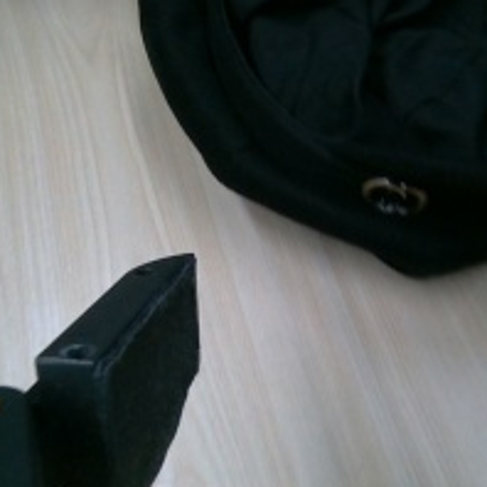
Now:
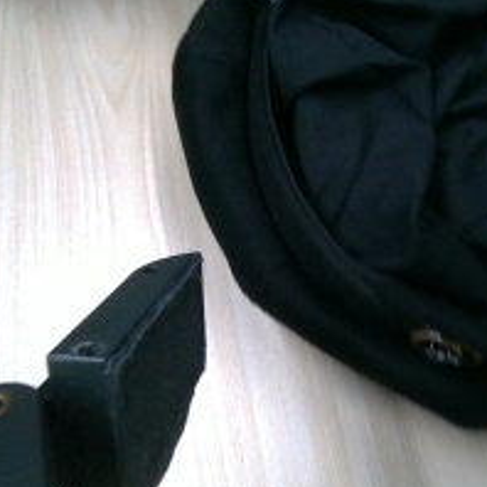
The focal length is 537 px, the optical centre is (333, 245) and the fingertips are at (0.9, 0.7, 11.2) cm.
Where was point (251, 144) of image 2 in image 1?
[213, 52]
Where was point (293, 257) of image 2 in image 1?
[257, 140]
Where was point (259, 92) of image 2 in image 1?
[216, 8]
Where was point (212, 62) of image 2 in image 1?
out of view
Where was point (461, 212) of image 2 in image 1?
[401, 101]
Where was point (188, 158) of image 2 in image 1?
[158, 70]
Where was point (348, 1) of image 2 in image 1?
out of view
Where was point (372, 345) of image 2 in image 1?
[331, 202]
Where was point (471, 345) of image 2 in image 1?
[416, 185]
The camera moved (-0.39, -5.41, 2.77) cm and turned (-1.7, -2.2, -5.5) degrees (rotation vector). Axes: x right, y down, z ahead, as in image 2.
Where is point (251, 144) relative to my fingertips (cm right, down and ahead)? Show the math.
Match in image 1: (213, 52)
Lens distortion: small
Corrected for the turn = (213, 52) rotated by (1.7, 2.2, 5.5) degrees = (253, 26)
Disparity in y = 26 - 144 = -118 px
Pixels from centre = 26 - 245 = -219 px
Depth = (focal length · move down - pixels from centre · move ahead) / disparity = (537 · (-5.41) - (-219) · 2.77) / (-118) = (-2905.17 - (-606.63)) / (-118) = -2298.54 / (-118) = 19.5 cm
Right of the camera = (x - centre x) · depth / focal length = (251 - 333) · 19.5 / 537 = -3.0 cm
Down from the camera = (y - centre y) · depth / focal length = (144 - 245) · 19.5 / 537 = -3.7 cm
From the fingertips = (right, down, depth) - fingertips = (-3.0, -3.7, 19.5) - (0.9, 0.7, 11.2) = (-3.9, -4.4, 8.3) cm
Is that point where the fingertips would close? no
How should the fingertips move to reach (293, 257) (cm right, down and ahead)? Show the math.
Match in image 1: (257, 140)
Lens distortion: small
Corrected for the turn = (257, 140) rotated by (1.7, 2.2, 5.5) degrees = (289, 118)
Disparity in y = 118 - 257 = -139 px
Pixels from centre = 118 - 245 = -127 px
Depth = (focal length · move down - pixels from centre · move ahead) / disparity = (537 · (-5.41) - (-127) · 2.77) / (-139) = (-2905.17 - (-351.79)) / (-139) = -2553.38 / (-139) = 18.4 cm
Right of the camera = (x - centre x) · depth / focal length = (293 - 333) · 18.4 / 537 = -1.4 cm
Down from the camera = (y - centre y) · depth / focal length = (257 - 245) · 18.4 / 537 = 0.4 cm
From the fingertips = (right, down, depth) - fingertips = (-1.4, 0.4, 18.4) - (0.9, 0.7, 11.2) = (-2.3, -0.3, 7.2) cm
Is that point where the fingertips would close? no
